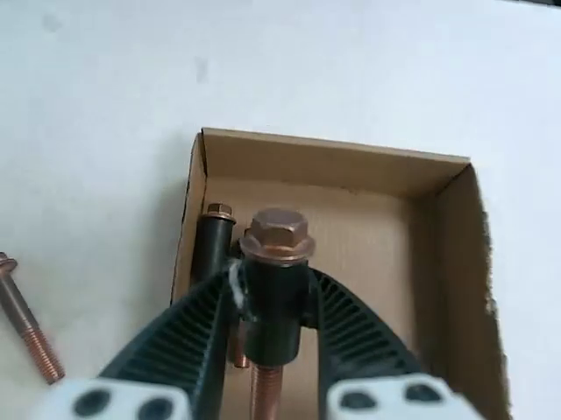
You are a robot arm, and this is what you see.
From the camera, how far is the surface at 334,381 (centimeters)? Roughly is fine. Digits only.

8

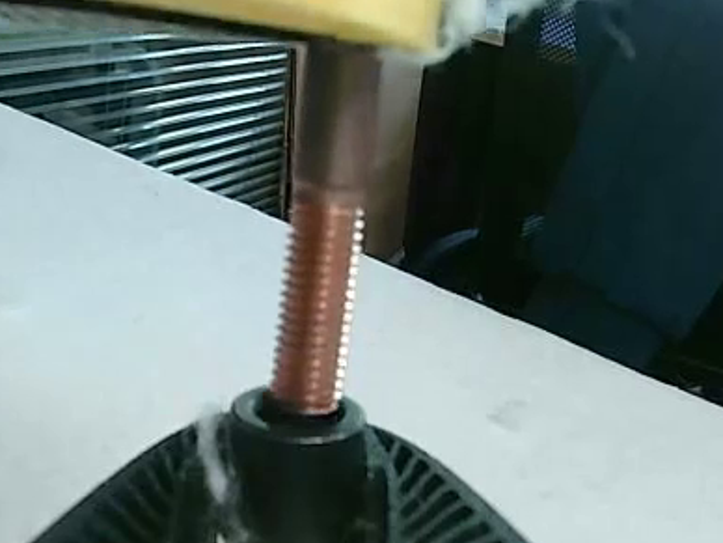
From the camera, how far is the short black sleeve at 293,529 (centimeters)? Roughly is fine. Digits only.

11

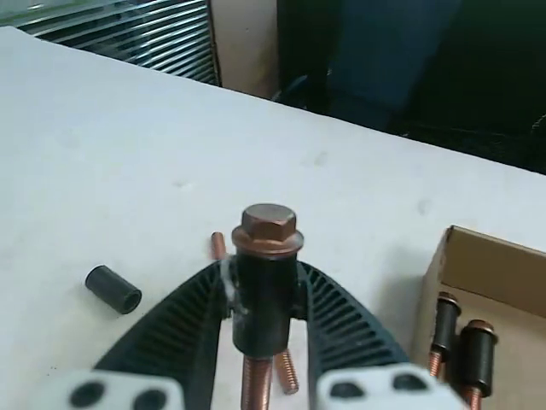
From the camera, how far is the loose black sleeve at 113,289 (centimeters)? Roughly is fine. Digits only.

23

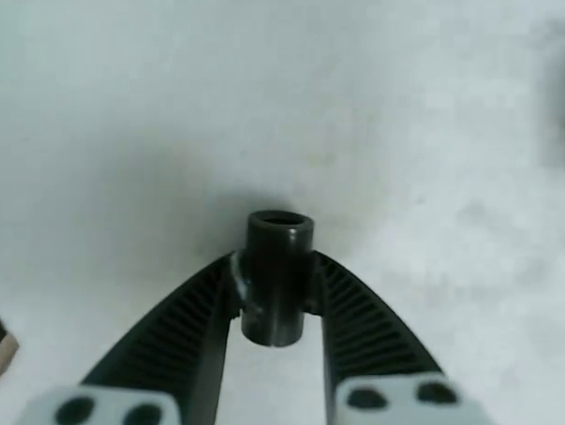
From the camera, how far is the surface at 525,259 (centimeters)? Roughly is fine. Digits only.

15

